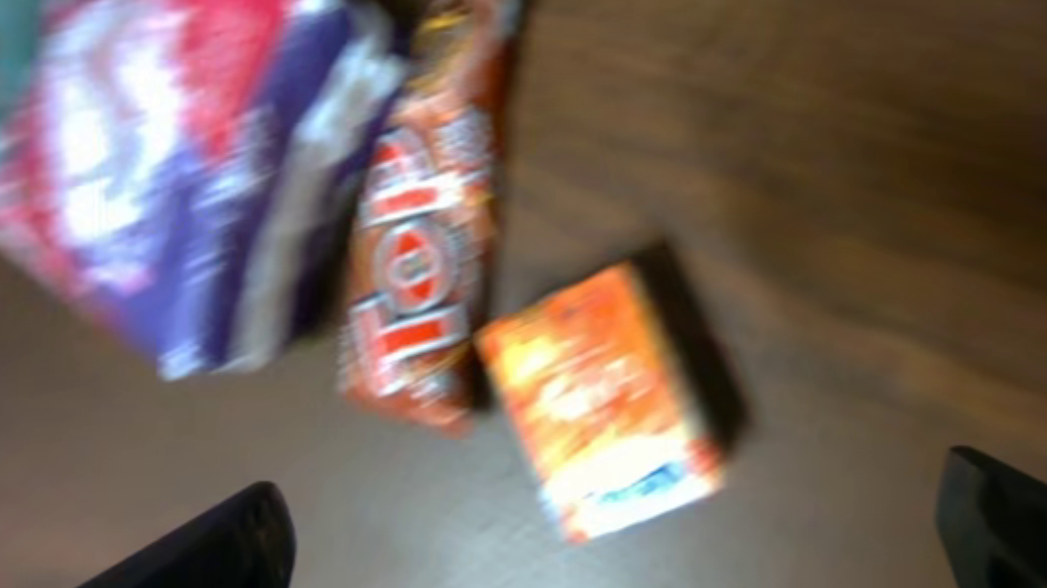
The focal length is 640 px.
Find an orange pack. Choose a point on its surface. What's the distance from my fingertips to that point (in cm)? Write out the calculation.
Where the fingertips would meet: pixel (592, 522), depth ≈ 9.5 cm
Orange pack: pixel (580, 359), depth ≈ 19.0 cm
Forward = object depth − fingertip depth = 19.0 − 9.5 = 9.5 cm
Right of the fingertips ≈ -0.4 cm
Down from the fingertips ≈ -1.3 cm
Distance = √(forward² + right² + down²) = √(9.5² + (-0.4)² + (-1.3)²) = 9.6 cm
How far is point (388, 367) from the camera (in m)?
0.219
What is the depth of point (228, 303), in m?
0.203
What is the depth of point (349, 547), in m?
0.244
